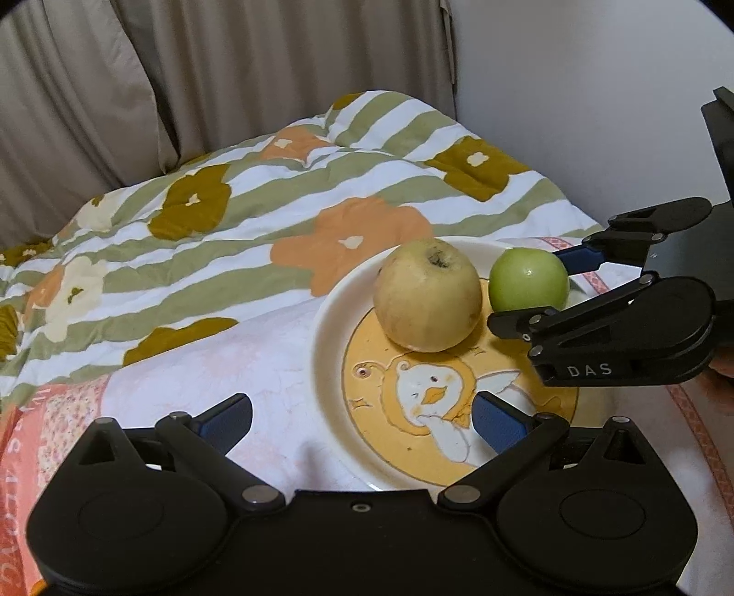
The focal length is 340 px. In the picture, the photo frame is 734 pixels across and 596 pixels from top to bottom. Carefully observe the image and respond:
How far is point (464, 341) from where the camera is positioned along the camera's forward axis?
0.228 meters

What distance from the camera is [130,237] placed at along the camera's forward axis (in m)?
0.717

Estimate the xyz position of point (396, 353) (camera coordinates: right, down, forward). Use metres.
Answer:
(0.023, 0.024, 0.229)

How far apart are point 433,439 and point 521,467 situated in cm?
12.5

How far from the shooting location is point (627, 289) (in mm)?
118

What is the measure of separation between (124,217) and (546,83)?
127.2 centimetres

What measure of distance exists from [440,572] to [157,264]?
0.773m

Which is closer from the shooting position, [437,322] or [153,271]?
[437,322]

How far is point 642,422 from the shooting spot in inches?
6.62

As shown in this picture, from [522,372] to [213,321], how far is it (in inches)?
18.39

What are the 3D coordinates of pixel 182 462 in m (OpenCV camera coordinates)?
(-0.046, 0.037, 0.073)

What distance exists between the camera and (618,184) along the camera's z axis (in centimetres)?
59.9

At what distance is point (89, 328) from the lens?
562 millimetres

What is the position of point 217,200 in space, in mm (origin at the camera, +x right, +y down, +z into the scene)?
(-331, -271, 703)

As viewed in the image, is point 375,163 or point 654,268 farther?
point 375,163

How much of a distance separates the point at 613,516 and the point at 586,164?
3.038ft

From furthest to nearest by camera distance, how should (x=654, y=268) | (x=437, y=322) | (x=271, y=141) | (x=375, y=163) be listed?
(x=271, y=141) → (x=375, y=163) → (x=437, y=322) → (x=654, y=268)

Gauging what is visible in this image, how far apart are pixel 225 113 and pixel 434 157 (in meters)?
0.733

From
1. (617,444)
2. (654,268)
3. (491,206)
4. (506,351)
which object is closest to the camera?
(617,444)

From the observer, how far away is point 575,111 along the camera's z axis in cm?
61.3

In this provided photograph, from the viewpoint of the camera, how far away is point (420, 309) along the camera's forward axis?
0.628 ft

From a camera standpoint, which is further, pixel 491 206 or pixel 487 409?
pixel 491 206

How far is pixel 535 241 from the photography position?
29.8 cm
